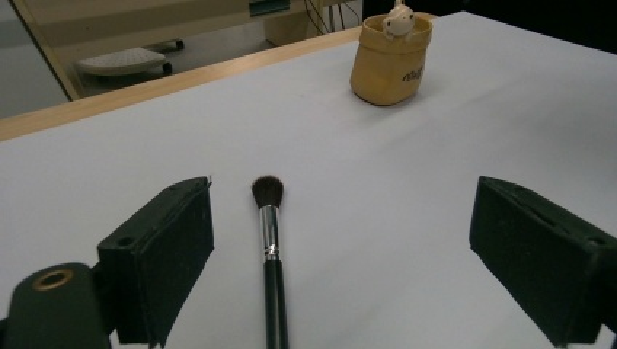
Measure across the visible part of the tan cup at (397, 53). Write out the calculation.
Actual size ~ 7.2 cm
Endpoints: (358, 45), (424, 60)
Size in the image = sqrt((424 - 358)**2 + (60 - 45)**2) = 68 px
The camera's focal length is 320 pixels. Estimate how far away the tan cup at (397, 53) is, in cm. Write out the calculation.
Depth = focal length * actual size / size in the image = 320 * 7.2 / 68 = 33.9 cm
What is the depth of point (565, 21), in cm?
74.8
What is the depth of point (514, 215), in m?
0.075
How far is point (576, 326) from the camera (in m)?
0.063
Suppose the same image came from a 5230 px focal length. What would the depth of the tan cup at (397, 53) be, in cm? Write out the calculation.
Depth = focal length * actual size / size in the image = 5230 * 7.2 / 68 = 553.8 cm
